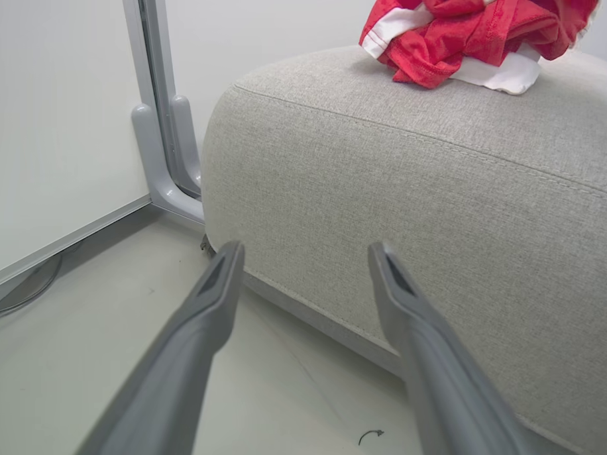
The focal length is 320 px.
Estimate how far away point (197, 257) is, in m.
0.61
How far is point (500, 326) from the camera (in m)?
0.26
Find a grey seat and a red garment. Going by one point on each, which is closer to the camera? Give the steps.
Grey seat: pixel (551, 196), depth ≈ 21.9 cm
Red garment: pixel (480, 30), depth ≈ 27.7 cm
Comparison: 21.9 < 27.7
Closer to the camera: grey seat
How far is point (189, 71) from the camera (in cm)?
59.3
